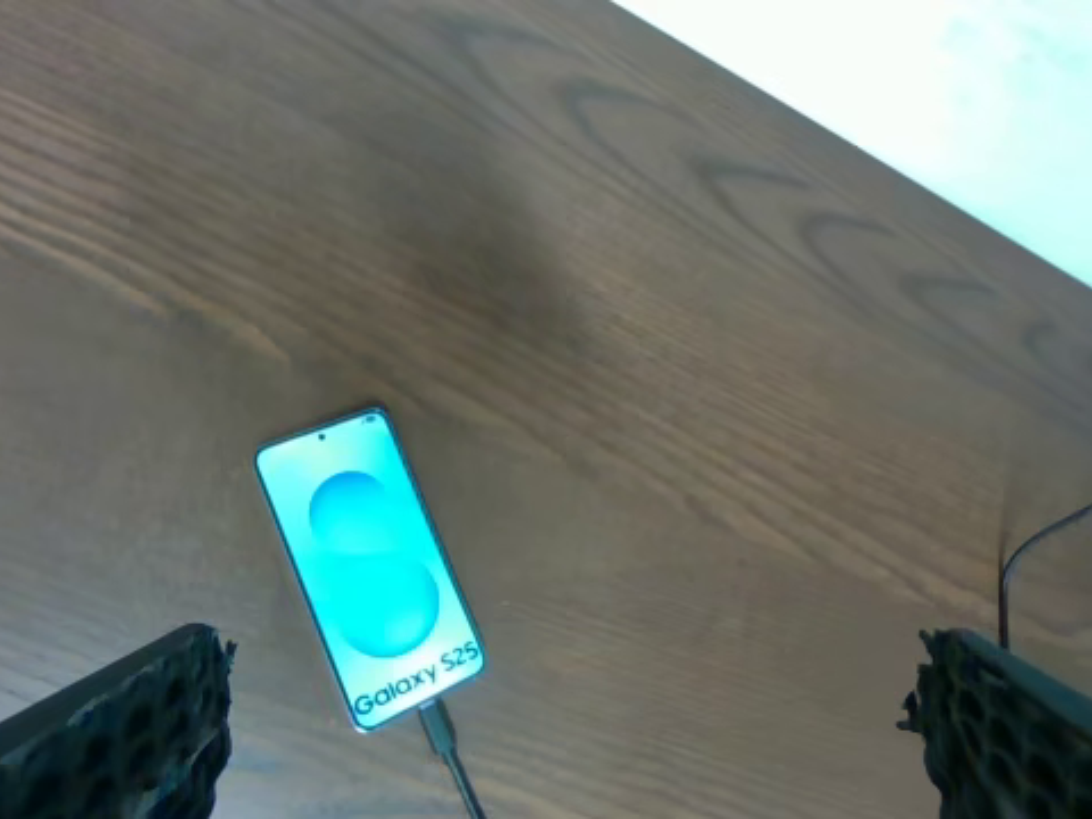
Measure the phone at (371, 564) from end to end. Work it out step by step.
True span: about 14.3 cm
Edge pixels: (319, 429), (424, 701)
Span in pixels = sqrt((424 - 319)^2 + (701 - 429)^2) = 292 px
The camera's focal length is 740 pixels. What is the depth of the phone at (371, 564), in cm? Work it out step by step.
Depth = focal length * true span / span in pixels = 740 * 14.3 / 292 = 36.2 cm
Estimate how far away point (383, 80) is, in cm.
44.7
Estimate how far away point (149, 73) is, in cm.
39.2
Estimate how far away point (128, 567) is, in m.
0.331
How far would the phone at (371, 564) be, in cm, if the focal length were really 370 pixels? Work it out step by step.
Depth = focal length * true span / span in pixels = 370 * 14.3 / 292 = 18.1 cm
